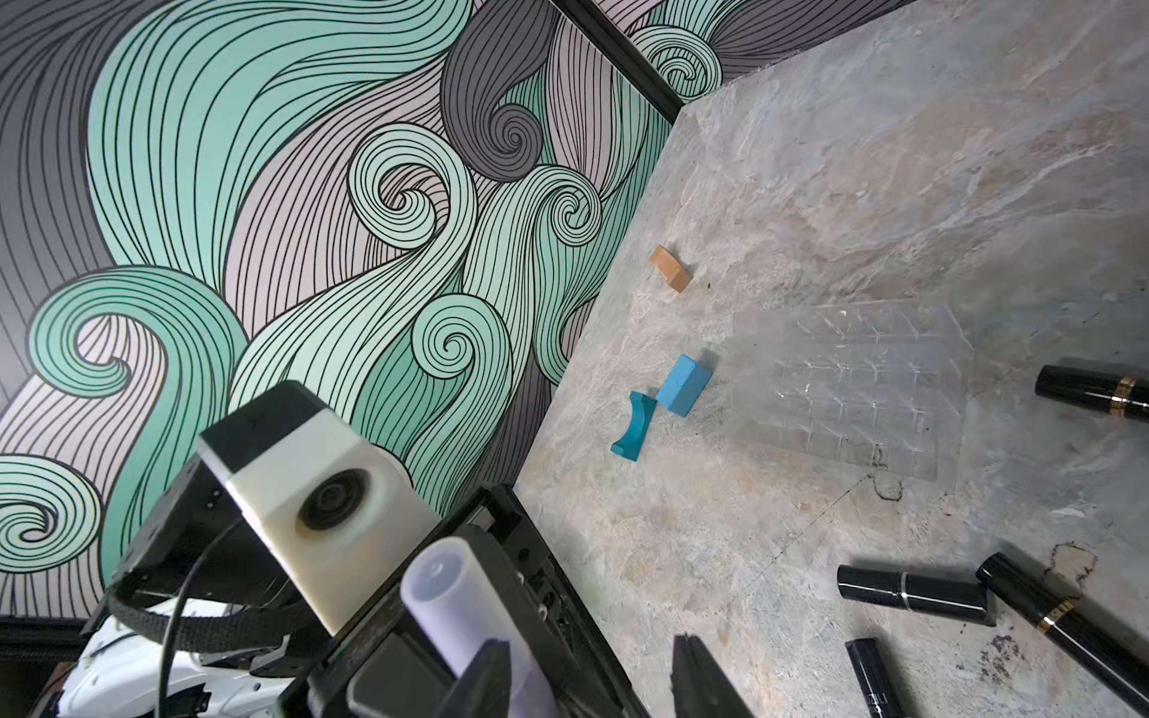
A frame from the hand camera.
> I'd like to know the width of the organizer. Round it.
approximately 0.12 m
